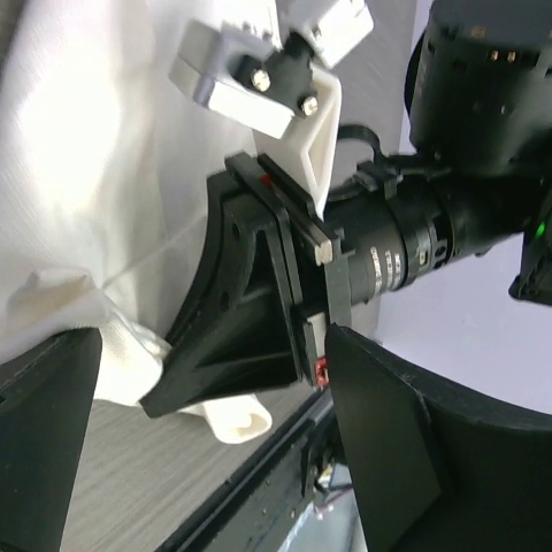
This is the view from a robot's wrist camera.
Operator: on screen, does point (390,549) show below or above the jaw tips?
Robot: In the picture, point (390,549) is below the jaw tips.
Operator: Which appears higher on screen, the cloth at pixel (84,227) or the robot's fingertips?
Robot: In the photo, the cloth at pixel (84,227) appears higher than the robot's fingertips.
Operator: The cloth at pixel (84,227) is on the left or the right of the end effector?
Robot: It's left for the cloth at pixel (84,227).
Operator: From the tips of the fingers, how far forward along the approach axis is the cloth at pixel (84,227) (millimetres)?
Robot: Still 57 mm.
